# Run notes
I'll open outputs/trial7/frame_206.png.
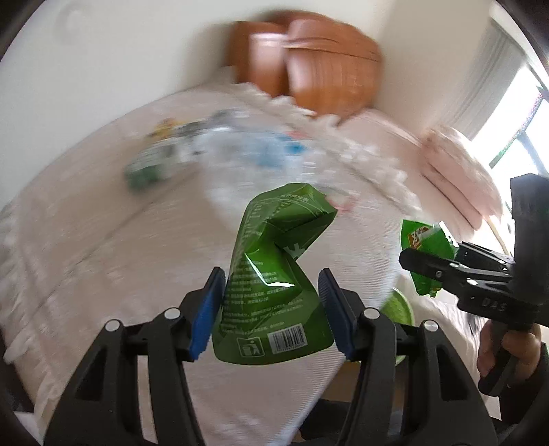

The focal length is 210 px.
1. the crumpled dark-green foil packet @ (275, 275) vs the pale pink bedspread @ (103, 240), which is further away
The pale pink bedspread
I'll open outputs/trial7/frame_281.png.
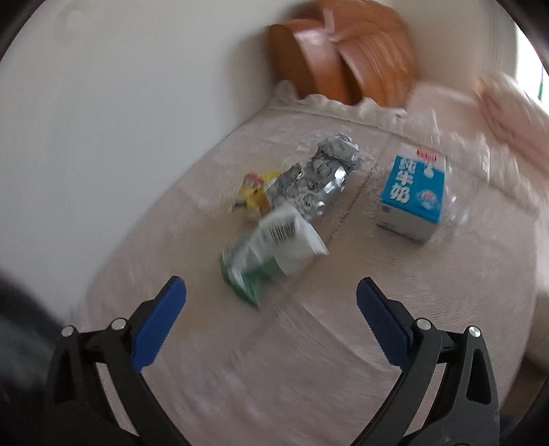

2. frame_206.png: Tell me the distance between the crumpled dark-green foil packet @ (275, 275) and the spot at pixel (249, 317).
Approximately 2.4 cm
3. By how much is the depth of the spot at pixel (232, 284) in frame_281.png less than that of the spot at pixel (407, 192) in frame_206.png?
18.2 cm
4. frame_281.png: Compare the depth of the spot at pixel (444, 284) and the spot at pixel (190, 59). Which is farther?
The spot at pixel (190, 59)
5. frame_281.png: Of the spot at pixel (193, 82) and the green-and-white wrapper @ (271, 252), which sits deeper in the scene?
The spot at pixel (193, 82)
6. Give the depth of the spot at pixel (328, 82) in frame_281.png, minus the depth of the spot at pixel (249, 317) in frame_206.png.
29.0 cm
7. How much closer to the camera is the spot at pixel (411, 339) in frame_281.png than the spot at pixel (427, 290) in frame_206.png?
9.7 cm
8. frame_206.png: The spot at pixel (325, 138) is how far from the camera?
Approximately 39.1 cm
